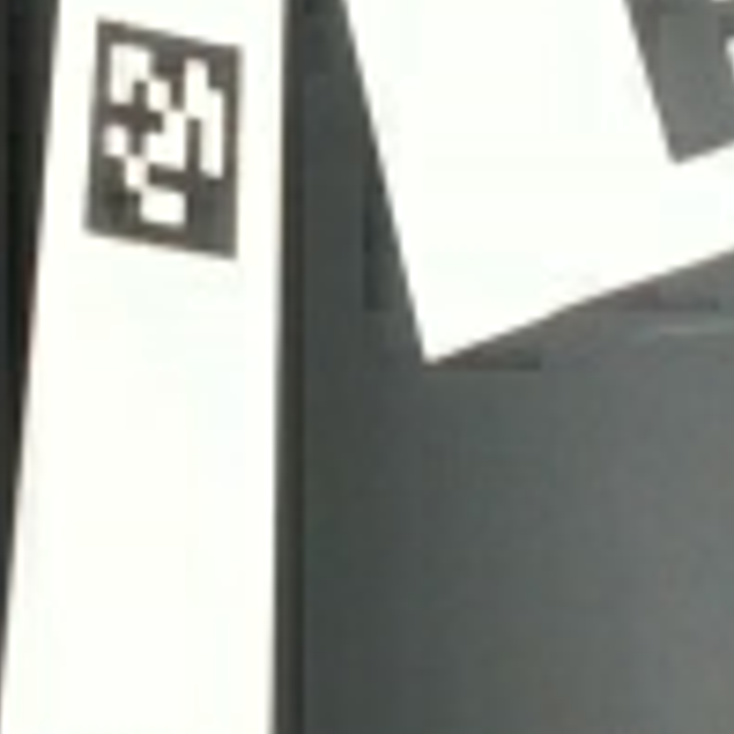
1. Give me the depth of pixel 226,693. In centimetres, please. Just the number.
13.3
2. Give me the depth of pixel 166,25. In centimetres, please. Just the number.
16.0
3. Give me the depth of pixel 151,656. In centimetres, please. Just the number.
13.2
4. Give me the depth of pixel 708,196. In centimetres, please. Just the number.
21.2
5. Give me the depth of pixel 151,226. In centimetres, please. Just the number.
15.0
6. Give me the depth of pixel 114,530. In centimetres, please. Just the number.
13.6
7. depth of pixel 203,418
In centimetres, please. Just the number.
14.3
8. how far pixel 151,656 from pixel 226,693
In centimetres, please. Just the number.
0.9
